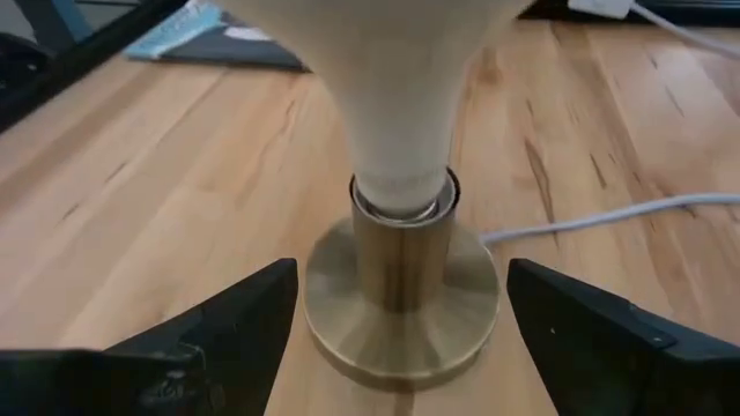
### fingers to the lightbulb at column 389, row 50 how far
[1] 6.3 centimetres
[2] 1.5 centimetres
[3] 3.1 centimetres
[1] 6.3 centimetres

